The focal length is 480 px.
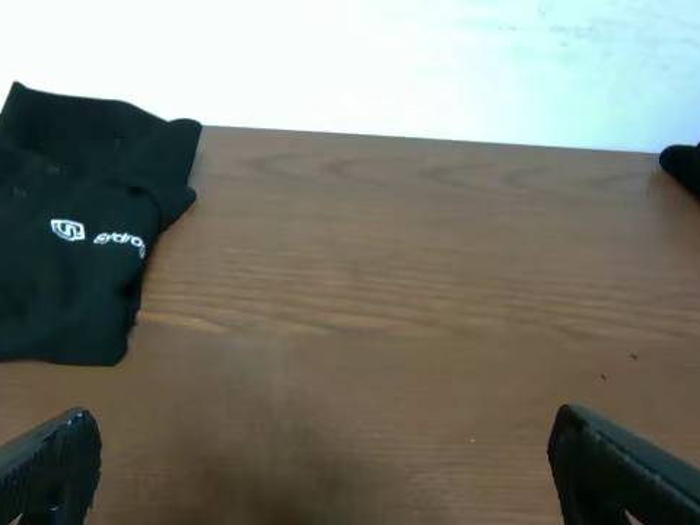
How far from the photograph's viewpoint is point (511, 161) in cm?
60.1

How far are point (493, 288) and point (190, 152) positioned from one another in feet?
0.988

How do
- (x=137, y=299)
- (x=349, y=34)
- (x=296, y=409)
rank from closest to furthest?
(x=296, y=409) → (x=137, y=299) → (x=349, y=34)

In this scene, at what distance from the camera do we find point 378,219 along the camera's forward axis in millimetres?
457

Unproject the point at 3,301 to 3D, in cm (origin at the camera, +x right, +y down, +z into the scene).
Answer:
(-21.2, 2.4, 27.2)

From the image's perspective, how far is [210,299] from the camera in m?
0.342

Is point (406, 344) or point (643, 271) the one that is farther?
point (643, 271)

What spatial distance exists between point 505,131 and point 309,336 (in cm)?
45.5

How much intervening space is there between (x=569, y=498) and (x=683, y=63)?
2.366ft

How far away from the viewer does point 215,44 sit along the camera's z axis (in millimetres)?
532

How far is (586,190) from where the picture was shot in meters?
0.562

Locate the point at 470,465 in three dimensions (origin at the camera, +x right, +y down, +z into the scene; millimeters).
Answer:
(66, 113, 266)

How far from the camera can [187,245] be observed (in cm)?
38.8

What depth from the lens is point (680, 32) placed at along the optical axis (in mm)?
603

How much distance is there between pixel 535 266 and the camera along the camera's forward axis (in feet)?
1.407

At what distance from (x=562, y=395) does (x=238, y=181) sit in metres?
0.348

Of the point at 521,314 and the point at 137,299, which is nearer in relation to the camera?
the point at 137,299

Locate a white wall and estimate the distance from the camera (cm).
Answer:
[355,59], 56.4 cm
